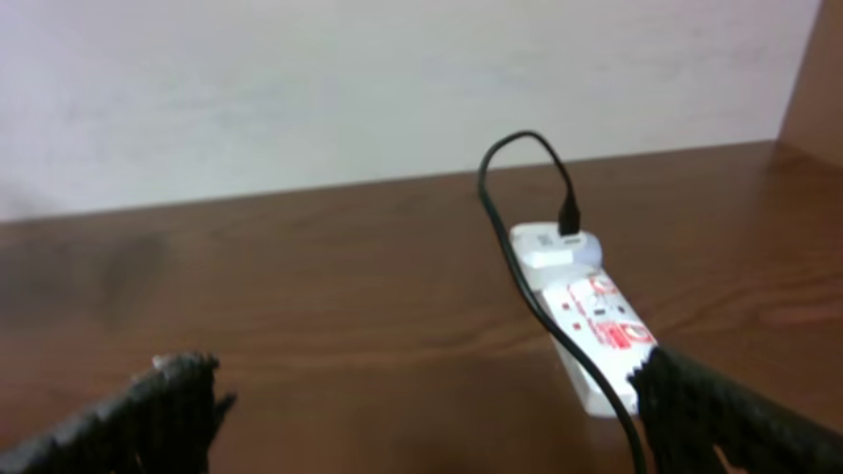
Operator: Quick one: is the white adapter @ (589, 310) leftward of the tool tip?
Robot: no
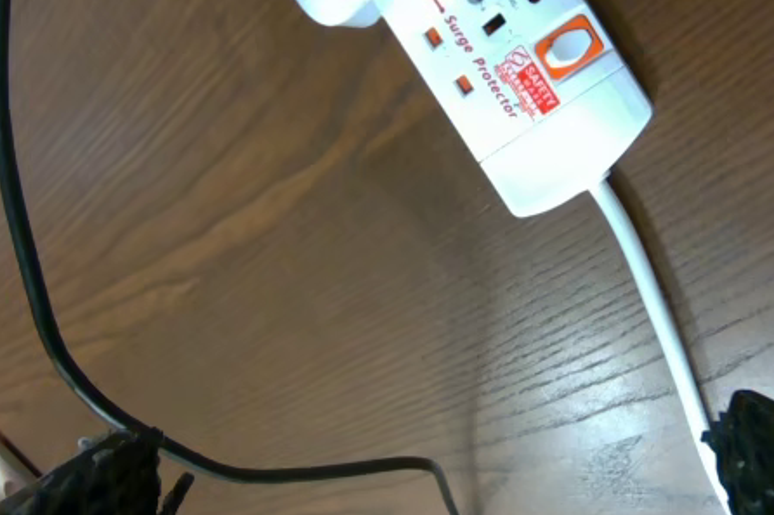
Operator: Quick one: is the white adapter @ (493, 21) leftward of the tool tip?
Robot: no
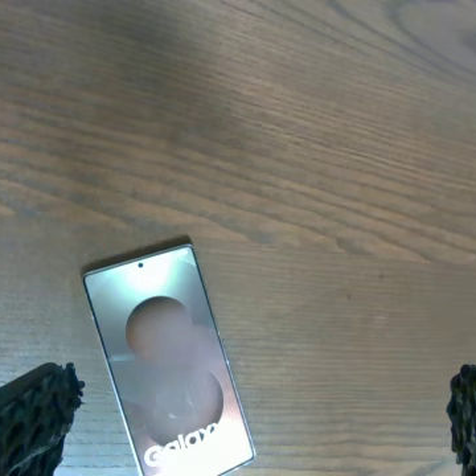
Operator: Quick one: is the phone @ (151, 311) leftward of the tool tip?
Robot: yes
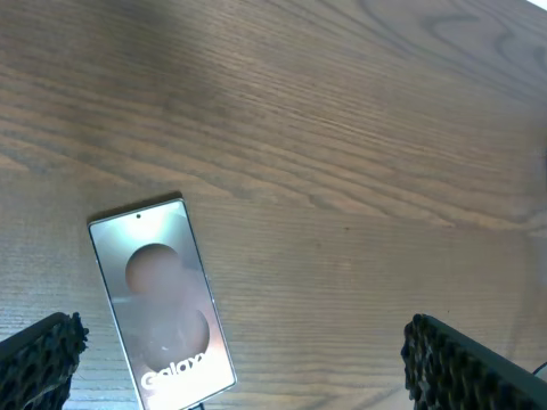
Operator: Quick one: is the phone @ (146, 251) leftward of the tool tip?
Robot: yes
